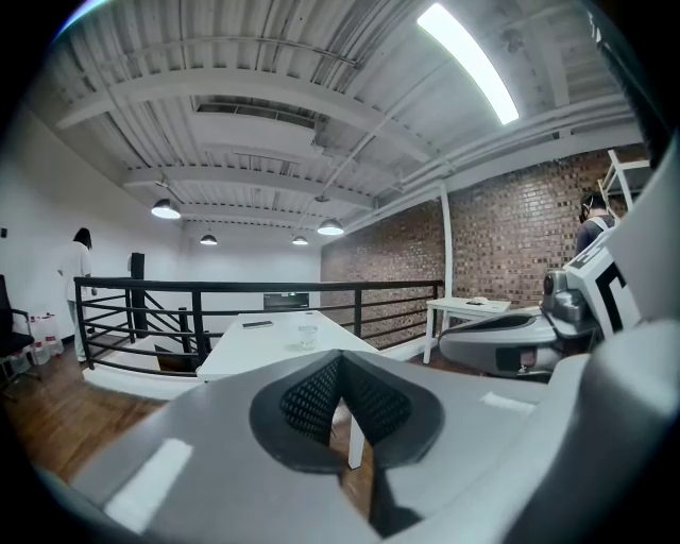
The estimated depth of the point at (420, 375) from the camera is 6cm.
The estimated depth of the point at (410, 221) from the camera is 285cm.
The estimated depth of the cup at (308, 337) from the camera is 53cm.
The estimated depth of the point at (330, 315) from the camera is 603cm.
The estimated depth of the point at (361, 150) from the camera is 215cm.
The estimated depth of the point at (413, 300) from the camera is 196cm.
